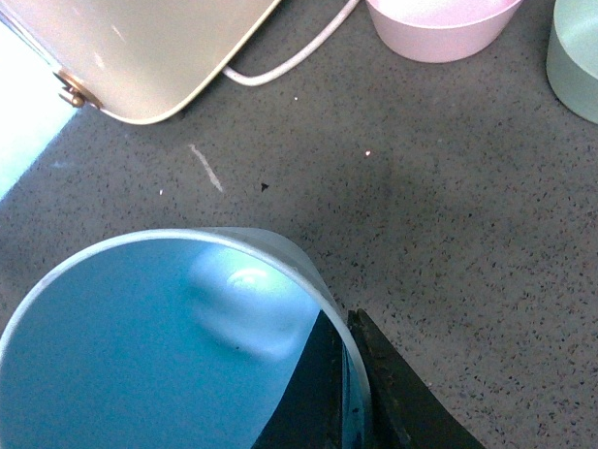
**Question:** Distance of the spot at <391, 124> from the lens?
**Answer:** About 0.28m

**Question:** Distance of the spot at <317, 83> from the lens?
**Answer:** About 0.30m

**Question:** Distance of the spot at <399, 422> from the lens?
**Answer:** About 0.06m

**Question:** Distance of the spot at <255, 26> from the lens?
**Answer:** About 0.31m

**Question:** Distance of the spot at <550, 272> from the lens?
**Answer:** About 0.22m

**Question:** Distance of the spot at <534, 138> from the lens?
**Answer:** About 0.25m

